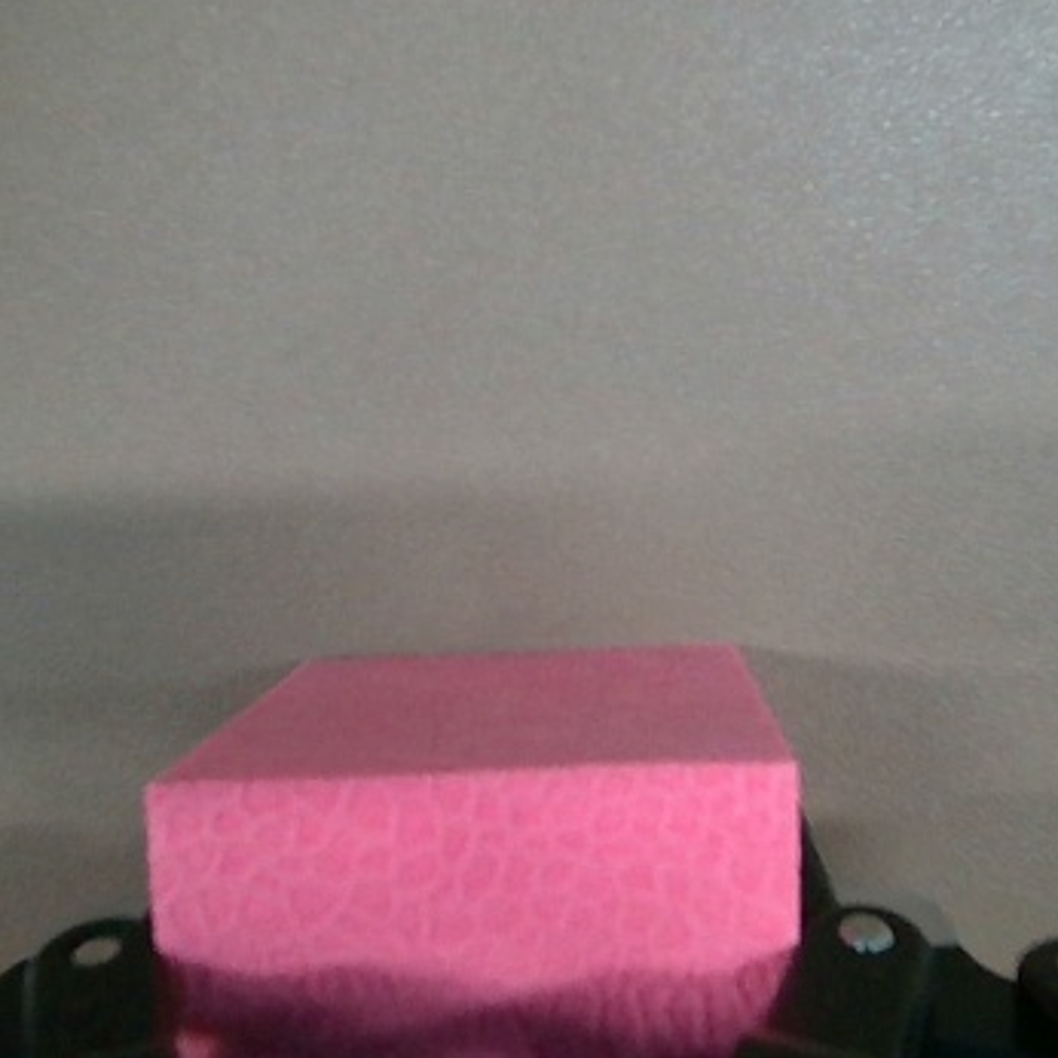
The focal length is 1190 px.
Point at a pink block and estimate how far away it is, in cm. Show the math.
Location: (469, 882)
Opposite edges: (154, 897), (795, 873)
Apparent size = sqrt((795 - 154)^2 + (897 - 873)^2) = 641 px
Actual size: about 5.8 cm
Distance from the camera = focal length * actual size / apparent size = 1190 * 5.8 / 641 = 10.8 cm
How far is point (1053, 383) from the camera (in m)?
0.160
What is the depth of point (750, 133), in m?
0.160
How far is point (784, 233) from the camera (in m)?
0.161
